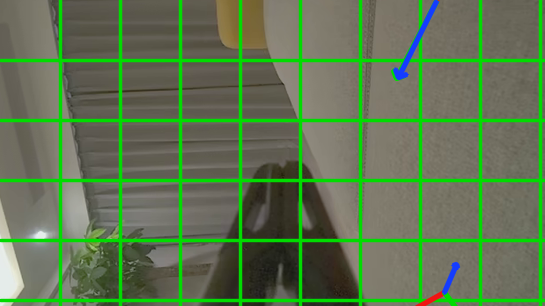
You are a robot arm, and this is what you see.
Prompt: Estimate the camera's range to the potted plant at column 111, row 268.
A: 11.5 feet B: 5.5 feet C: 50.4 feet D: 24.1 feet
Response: A

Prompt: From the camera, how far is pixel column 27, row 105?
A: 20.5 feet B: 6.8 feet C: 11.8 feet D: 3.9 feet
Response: C

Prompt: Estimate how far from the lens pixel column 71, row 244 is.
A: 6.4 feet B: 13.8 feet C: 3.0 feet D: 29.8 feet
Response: B

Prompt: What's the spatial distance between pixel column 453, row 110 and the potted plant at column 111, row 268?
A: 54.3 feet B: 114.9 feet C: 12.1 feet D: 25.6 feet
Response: C

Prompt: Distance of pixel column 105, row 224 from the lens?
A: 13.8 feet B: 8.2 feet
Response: A

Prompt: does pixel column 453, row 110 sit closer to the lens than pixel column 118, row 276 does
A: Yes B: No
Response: A

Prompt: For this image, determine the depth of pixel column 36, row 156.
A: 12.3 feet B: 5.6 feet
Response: A

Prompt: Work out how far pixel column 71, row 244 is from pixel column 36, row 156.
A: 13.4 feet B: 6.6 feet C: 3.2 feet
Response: C

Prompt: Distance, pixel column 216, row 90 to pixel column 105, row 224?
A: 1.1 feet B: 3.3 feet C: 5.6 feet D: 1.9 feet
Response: C

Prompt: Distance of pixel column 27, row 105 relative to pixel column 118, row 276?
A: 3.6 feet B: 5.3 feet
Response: B

